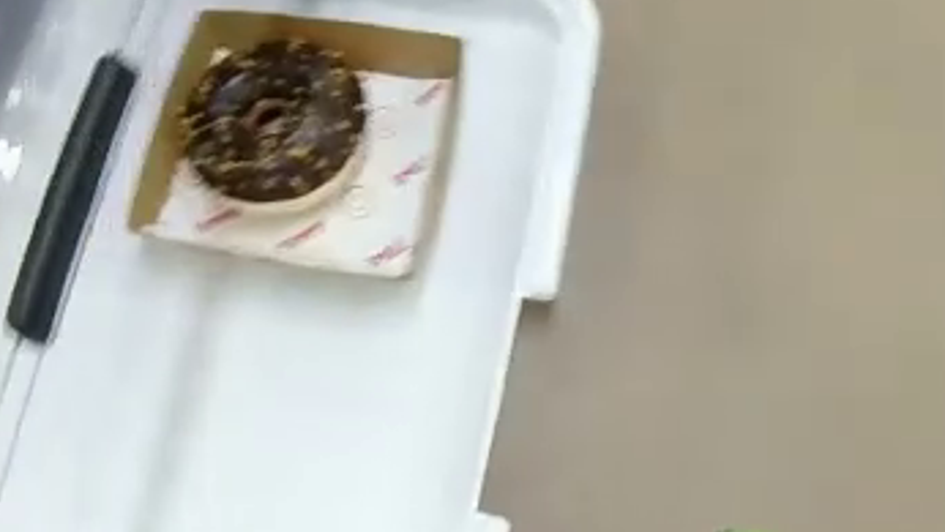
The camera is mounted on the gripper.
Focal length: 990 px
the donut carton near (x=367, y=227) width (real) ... 14.6 cm
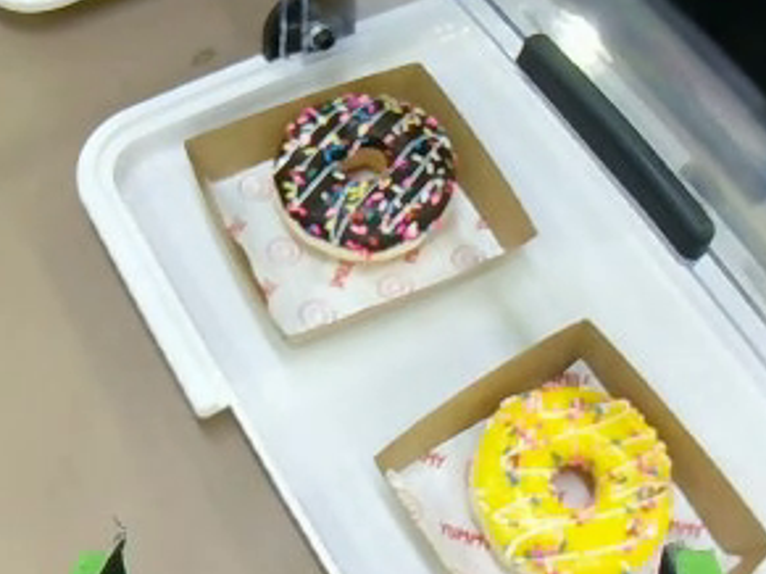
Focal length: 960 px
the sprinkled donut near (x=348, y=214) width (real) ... 9.0 cm
